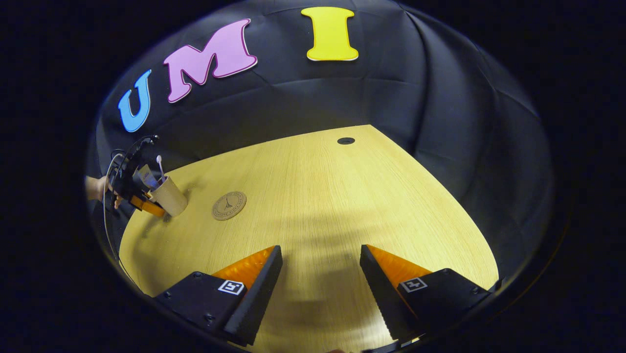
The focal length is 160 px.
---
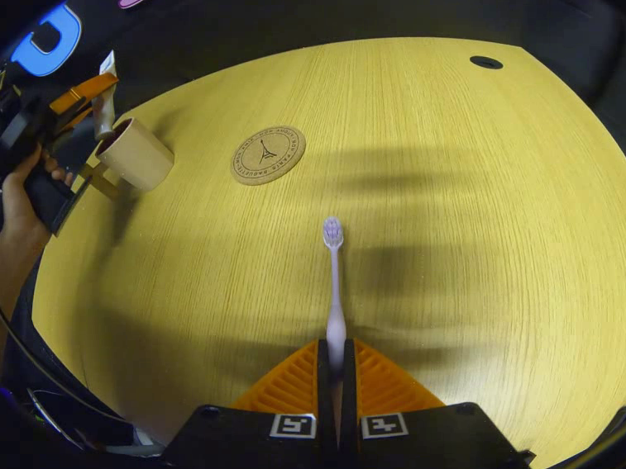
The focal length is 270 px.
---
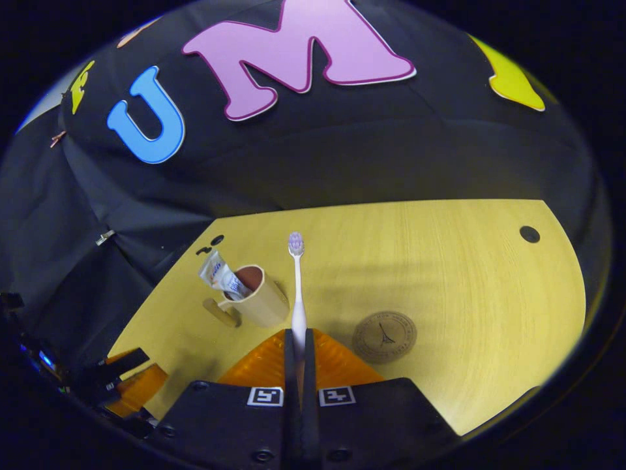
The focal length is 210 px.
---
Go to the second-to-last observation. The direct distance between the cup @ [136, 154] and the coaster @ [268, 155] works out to 7.5 inches.
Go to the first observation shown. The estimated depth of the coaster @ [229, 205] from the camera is 12.0 inches.
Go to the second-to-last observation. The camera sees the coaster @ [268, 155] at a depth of 11.0 inches.
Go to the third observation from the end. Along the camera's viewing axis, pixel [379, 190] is 10.5 inches out.
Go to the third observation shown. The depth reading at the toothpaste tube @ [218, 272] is 10.8 inches.
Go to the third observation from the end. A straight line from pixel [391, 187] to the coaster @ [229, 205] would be 13.2 inches long.
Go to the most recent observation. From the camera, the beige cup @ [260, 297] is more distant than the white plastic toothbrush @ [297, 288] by 4.3 inches.
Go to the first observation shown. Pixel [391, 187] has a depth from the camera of 10.4 inches.
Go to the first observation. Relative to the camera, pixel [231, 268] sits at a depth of 3.7 inches.
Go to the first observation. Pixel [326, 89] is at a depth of 16.9 inches.
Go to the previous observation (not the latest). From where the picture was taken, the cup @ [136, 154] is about 11.2 inches away.
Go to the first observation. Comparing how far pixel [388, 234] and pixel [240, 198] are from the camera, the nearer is pixel [388, 234].
